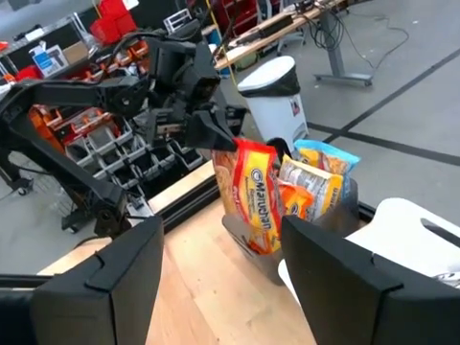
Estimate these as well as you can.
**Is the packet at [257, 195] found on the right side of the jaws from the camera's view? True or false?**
true

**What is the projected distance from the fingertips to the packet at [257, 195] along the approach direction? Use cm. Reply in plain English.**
For the fingertips to be even with the packet at [257, 195], the arm must advance 30.2 centimeters.

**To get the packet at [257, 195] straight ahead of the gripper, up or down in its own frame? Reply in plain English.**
In the end effector's frame, the vertical direction toward the packet at [257, 195] is down.

